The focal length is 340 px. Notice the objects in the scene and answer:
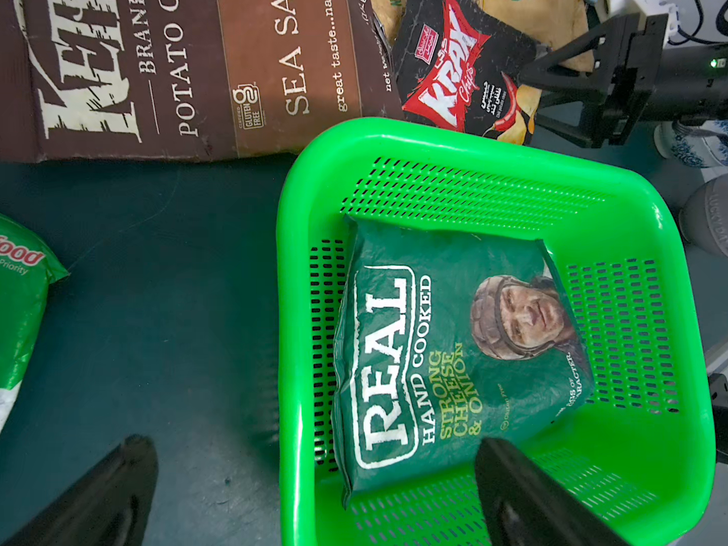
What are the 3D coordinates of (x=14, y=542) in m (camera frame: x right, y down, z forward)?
(-0.062, 0.045, 0.053)

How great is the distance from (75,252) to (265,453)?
7.07 inches

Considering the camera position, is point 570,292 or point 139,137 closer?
point 139,137

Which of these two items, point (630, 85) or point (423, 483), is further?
point (630, 85)

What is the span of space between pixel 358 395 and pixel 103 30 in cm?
29.0

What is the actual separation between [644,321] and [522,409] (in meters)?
0.149

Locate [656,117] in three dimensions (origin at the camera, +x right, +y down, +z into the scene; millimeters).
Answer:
(255, -130, 340)

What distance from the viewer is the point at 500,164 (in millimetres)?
248

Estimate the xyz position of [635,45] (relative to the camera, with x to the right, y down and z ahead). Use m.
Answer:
(0.220, -0.176, 0.312)

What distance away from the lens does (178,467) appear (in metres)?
0.210

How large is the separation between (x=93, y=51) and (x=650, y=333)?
1.620 feet

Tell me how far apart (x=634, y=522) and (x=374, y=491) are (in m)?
0.185

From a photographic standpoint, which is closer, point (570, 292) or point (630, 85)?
point (630, 85)

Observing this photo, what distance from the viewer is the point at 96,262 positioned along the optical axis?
197mm

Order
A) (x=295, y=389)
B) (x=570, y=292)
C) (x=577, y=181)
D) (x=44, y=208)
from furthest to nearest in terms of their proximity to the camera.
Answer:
(x=570, y=292)
(x=577, y=181)
(x=44, y=208)
(x=295, y=389)

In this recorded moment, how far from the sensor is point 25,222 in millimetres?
180

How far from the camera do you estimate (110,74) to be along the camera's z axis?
200mm

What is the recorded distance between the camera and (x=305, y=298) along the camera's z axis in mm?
168

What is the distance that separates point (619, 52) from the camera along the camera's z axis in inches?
12.46

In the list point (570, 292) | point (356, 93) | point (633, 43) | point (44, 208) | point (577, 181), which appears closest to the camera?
point (44, 208)

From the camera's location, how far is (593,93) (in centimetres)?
32.9

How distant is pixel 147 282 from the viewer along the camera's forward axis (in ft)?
0.693

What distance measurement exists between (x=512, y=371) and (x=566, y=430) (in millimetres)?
112
